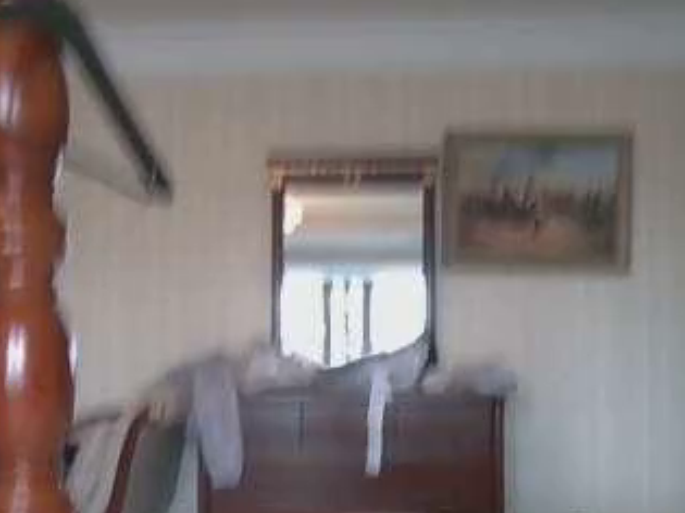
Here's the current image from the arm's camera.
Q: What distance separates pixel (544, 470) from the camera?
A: 363 cm
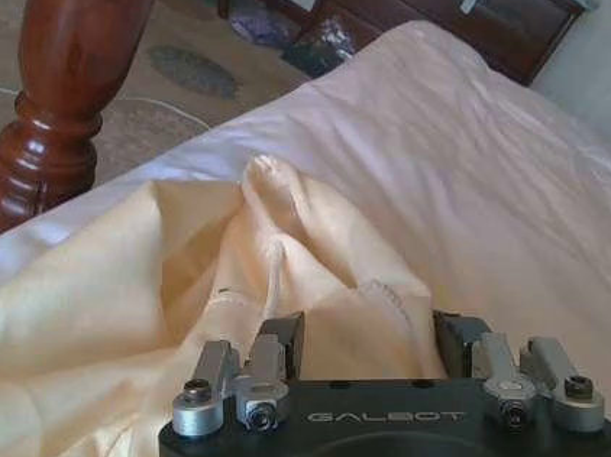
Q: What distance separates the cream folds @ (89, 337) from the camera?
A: 21 cm
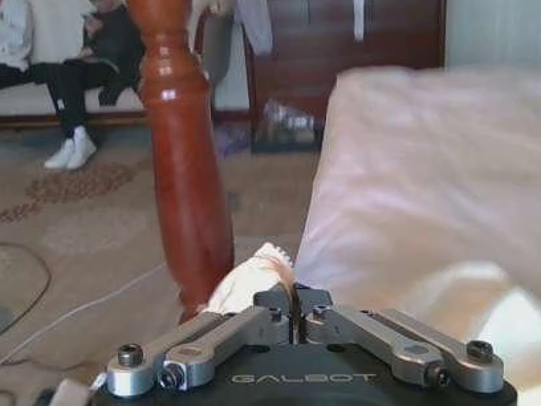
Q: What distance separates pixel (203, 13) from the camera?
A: 282 cm
